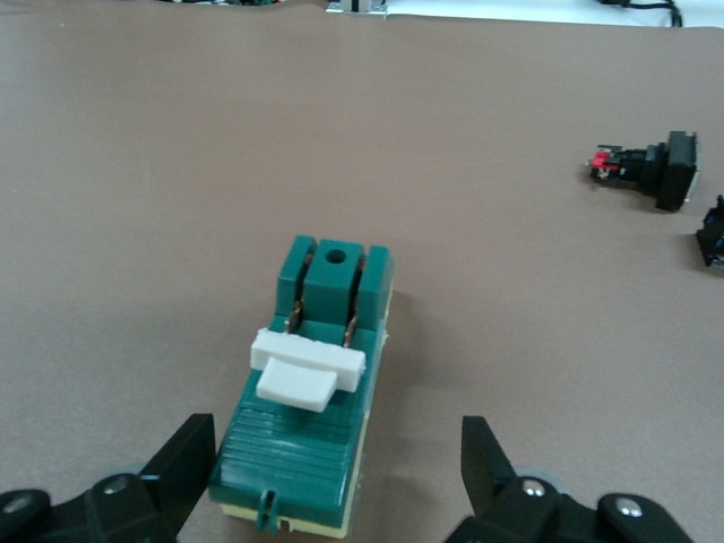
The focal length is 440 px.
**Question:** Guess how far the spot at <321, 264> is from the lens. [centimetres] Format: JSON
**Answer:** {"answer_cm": 17.7}

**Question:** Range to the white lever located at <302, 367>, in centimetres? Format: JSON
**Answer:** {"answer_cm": 14.4}

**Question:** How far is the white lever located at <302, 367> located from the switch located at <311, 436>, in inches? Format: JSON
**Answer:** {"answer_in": 0.9}

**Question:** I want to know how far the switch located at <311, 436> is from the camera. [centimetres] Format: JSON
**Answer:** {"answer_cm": 14.3}

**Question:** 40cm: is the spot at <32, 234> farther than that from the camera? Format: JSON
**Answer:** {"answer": false}

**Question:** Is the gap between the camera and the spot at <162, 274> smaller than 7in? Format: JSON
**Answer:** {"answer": false}

